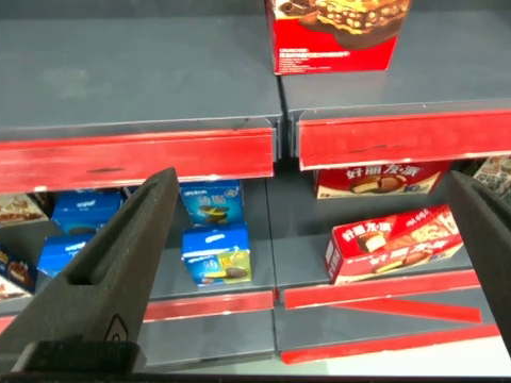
Teleop here, how wide is the dark blue cracker box @ (216, 249) so I can set the jaws (millimetres)?
Answer: 102 millimetres
